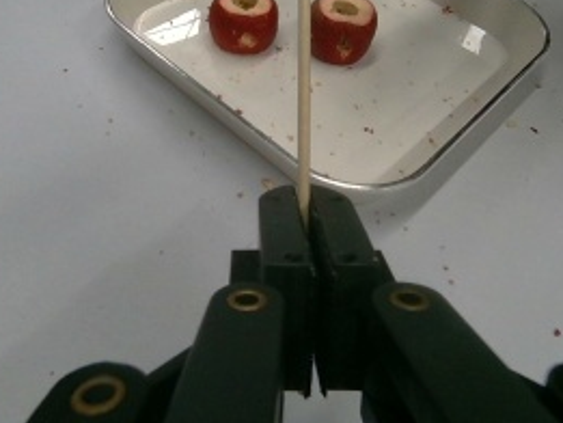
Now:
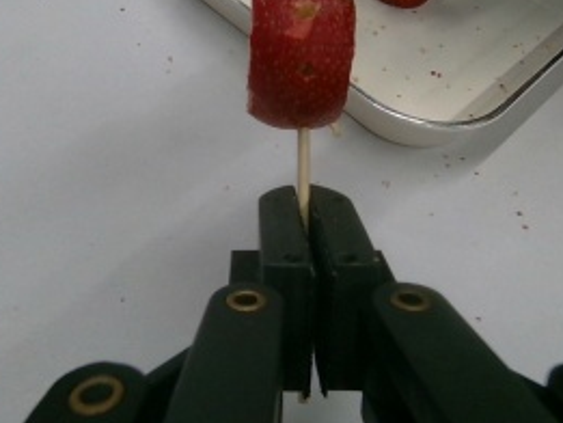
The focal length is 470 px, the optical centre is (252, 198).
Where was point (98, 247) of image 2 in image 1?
[29, 318]
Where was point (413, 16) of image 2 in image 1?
[348, 72]
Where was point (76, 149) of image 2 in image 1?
[12, 217]
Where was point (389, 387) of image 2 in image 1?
on the gripper
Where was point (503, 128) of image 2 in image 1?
[432, 182]
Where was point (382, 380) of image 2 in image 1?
on the gripper
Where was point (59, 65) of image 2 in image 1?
out of view
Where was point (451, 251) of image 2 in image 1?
hidden
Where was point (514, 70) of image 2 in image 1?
[443, 124]
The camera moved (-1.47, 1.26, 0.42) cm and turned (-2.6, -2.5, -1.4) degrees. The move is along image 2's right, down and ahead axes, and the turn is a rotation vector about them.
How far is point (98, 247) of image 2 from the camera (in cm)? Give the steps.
Match in image 1: (29, 318)
Lens distortion: small
Corrected for the turn = (29, 318) rotated by (2.6, 2.5, 1.4) degrees = (53, 288)
Parallax in x = 53 - 98 = -45 px
Pixels from centre = 53 - 252 = -199 px
Depth = (focal length * move right - pixels from centre * move ahead) / parallax = (470 * (-1.47) - (-199) * 0.42) / (-45) = (-690.9 - (-83.58)) / (-45) = -607.32 / (-45) = 13.5 cm
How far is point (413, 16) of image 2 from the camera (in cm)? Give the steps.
Match in image 1: (348, 72)
Lens distortion: small
Corrected for the turn = (348, 72) rotated by (2.6, 2.5, 1.4) degrees = (374, 50)
Parallax in x = 374 - 413 = -39 px
Pixels from centre = 374 - 252 = 122 px
Depth = (focal length * move right - pixels from centre * move ahead) / parallax = (470 * (-1.47) - 122 * 0.42) / (-39) = (-690.9 - 51.24) / (-39) = -742.14 / (-39) = 19.0 cm
